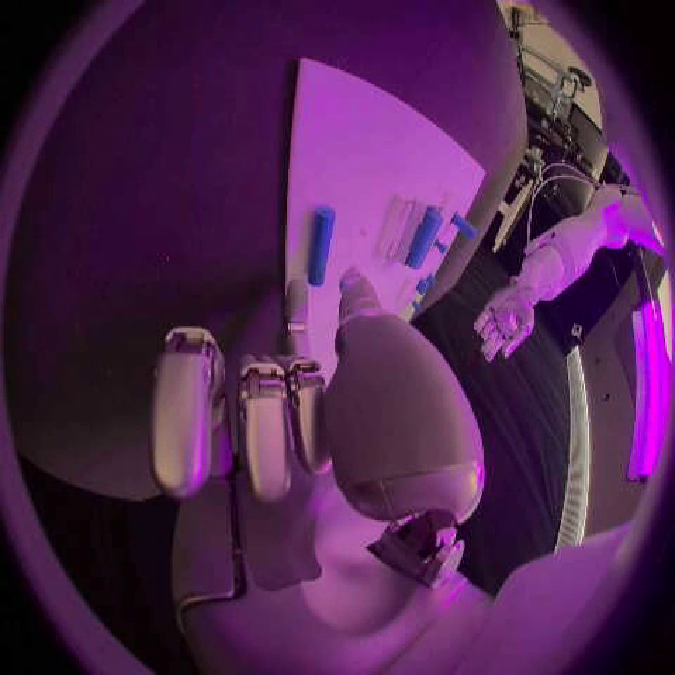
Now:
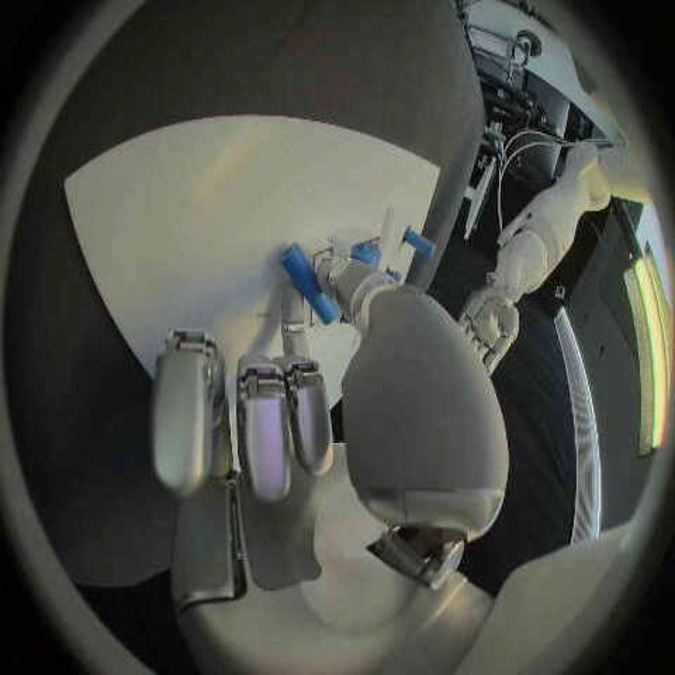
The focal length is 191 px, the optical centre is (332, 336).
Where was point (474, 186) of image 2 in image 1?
[509, 202]
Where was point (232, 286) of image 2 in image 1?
[358, 192]
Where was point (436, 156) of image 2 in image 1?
[482, 160]
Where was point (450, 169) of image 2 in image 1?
[492, 175]
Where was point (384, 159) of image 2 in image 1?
[451, 152]
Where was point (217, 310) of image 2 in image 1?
[344, 204]
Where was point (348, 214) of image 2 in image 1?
[424, 181]
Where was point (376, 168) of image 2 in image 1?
[446, 156]
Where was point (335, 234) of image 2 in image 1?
[415, 191]
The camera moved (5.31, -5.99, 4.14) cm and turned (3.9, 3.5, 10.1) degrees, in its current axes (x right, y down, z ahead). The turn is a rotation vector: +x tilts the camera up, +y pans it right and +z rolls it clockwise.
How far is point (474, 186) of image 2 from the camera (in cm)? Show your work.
In image 1: (509, 202)
Lens distortion: too large to triangulate
Depth ≈ 106.0 cm
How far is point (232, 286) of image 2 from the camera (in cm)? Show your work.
In image 1: (358, 192)
Lens distortion: too large to triangulate
Depth ≈ 9.8 cm
